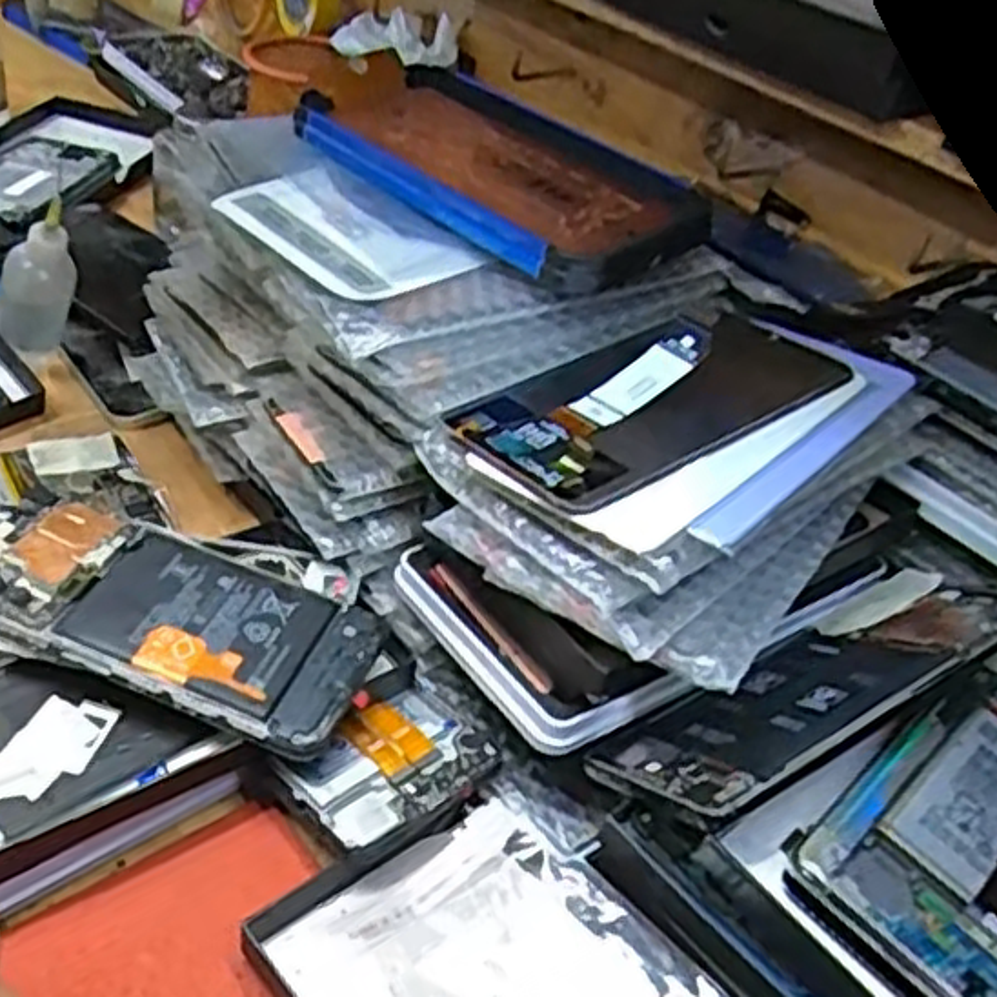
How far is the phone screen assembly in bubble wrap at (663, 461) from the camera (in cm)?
39.1
